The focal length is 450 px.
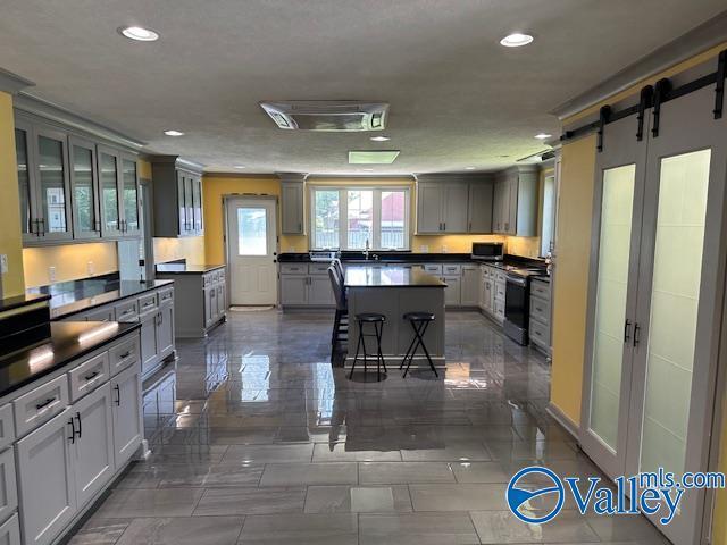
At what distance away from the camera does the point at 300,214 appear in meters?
8.01

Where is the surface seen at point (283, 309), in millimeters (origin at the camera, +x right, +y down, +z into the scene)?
(-1436, 662, 7988)

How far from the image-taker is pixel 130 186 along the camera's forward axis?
189 inches

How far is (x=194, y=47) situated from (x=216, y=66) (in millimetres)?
266

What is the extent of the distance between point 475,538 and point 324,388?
220 centimetres

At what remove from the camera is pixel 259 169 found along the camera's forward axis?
23.7 feet

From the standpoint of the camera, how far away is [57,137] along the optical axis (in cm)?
354

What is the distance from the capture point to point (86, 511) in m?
2.33

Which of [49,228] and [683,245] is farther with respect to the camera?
[49,228]

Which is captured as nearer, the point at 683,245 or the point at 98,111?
the point at 683,245

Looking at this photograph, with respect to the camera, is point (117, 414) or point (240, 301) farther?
point (240, 301)

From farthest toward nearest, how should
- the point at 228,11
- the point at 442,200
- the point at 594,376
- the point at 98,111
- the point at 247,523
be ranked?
the point at 442,200, the point at 98,111, the point at 594,376, the point at 247,523, the point at 228,11

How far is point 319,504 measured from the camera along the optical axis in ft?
8.01

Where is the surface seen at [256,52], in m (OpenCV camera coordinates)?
(-0.55, -1.13, 2.30)

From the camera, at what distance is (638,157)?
240 centimetres

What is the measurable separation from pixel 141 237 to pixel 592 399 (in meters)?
4.71

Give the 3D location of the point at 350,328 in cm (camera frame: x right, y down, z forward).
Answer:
(-14, 61, 482)

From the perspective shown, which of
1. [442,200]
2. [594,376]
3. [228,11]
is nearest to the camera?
[228,11]

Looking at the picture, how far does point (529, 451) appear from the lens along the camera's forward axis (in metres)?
3.02

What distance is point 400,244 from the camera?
27.8 feet

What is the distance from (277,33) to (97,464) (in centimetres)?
237

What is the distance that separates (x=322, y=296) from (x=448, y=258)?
8.06 feet

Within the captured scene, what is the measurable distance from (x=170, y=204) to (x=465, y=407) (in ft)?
14.8
